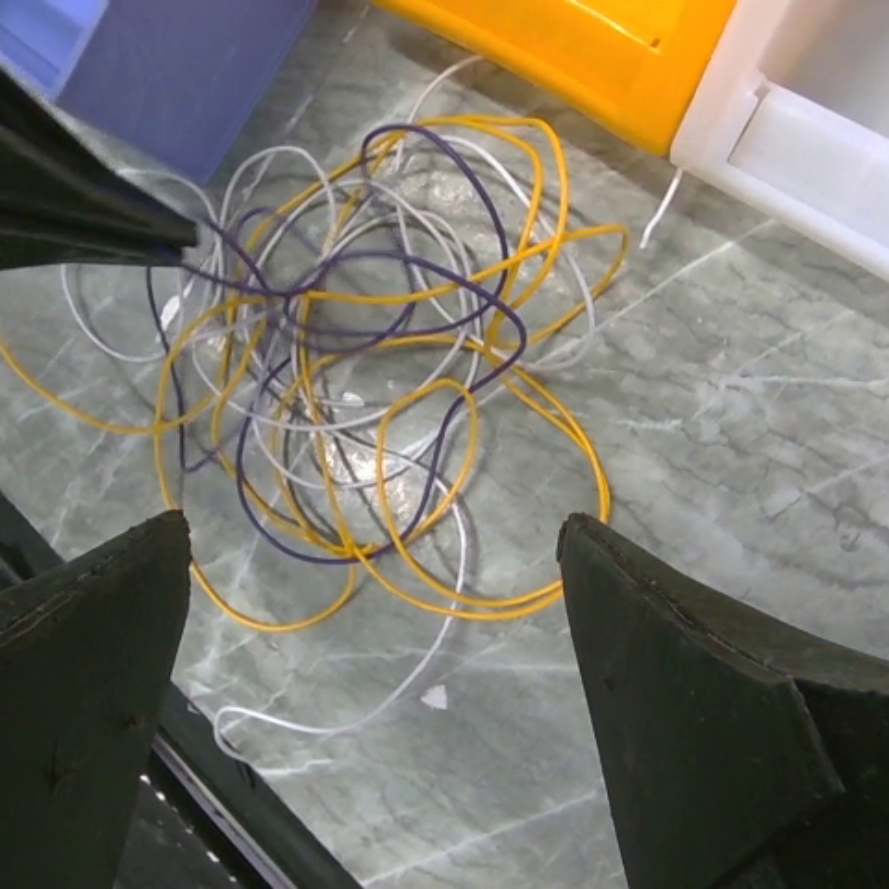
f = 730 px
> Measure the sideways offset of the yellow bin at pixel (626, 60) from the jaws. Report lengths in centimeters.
Right 6.4 centimeters.
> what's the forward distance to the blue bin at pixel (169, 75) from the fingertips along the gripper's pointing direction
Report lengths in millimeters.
Approximately 159 millimeters.
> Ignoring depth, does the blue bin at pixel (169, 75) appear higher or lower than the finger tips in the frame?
Higher.
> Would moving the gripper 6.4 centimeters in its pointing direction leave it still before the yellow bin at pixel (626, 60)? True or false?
True.
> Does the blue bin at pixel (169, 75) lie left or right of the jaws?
Left.
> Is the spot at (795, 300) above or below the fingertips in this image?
Above.
